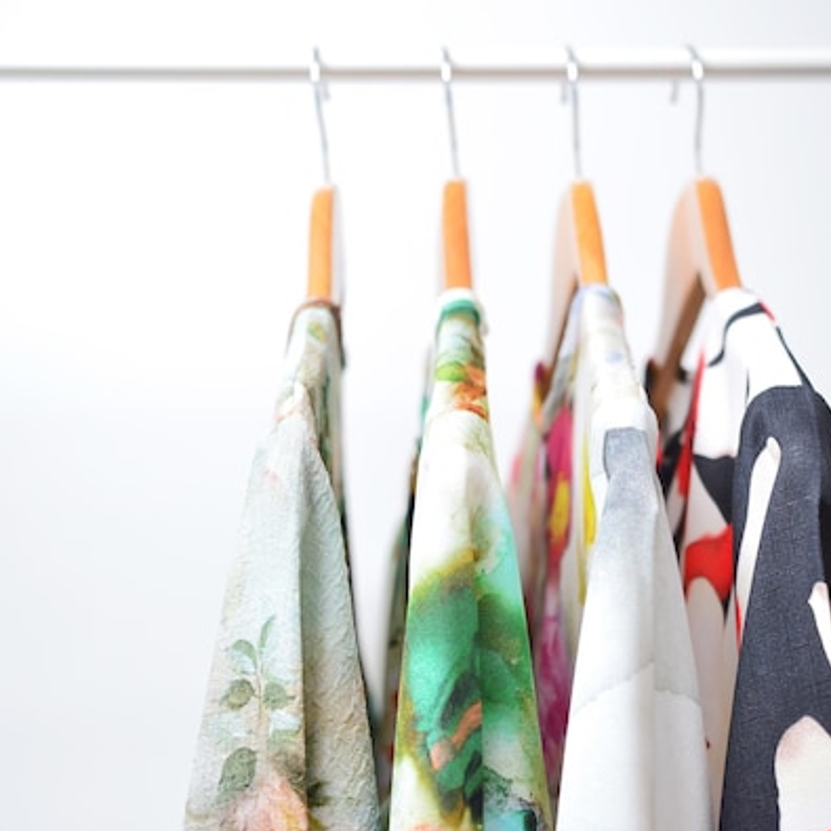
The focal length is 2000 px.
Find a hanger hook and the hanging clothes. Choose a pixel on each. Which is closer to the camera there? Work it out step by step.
Hanger hook: pixel (320, 112), depth: about 106.6 cm
Hanging clothes: pixel (609, 615), depth: about 84.7 cm
Comparison: 84.7 < 106.6
Closer to the camera: hanging clothes
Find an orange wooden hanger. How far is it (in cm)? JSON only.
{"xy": [693, 266], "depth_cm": 107.9}
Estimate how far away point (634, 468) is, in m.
0.876
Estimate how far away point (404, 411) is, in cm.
139.0
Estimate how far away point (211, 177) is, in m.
1.424
